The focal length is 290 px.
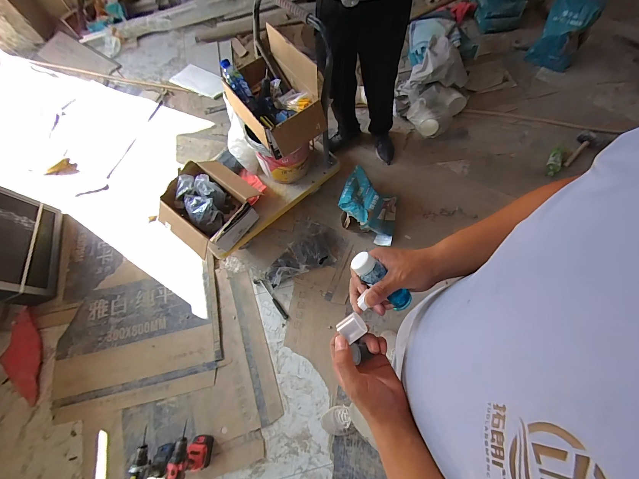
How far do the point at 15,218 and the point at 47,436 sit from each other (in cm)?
114.4

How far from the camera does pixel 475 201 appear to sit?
163.3cm

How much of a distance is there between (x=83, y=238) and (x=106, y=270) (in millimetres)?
278

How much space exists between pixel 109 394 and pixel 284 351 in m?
0.833

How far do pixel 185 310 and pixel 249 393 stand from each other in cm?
52.4

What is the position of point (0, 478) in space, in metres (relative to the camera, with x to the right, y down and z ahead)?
(-1.381, 1.036, 1.237)

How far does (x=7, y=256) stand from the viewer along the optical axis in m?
1.495

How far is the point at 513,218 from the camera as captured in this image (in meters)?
0.415

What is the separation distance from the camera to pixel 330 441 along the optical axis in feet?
4.022

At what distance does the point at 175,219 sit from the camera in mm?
1305

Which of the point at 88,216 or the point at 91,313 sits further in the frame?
the point at 88,216

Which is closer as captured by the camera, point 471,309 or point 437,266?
point 471,309

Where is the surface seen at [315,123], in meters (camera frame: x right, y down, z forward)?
(-0.014, -0.459, 1.134)

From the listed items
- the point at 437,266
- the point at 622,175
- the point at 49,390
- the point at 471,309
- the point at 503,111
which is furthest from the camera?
the point at 503,111

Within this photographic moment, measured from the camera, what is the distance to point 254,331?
1417 mm

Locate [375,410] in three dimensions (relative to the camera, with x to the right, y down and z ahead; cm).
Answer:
(6.8, 20.7, 34.6)

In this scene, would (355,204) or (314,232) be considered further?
(314,232)

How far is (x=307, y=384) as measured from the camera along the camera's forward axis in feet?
4.379

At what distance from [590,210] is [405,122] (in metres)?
1.838

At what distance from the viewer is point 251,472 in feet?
3.984

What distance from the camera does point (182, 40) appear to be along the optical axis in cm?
219.8

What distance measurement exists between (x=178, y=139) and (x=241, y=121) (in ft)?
3.012

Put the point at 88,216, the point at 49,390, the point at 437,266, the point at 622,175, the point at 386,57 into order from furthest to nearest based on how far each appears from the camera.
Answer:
the point at 88,216, the point at 49,390, the point at 386,57, the point at 437,266, the point at 622,175
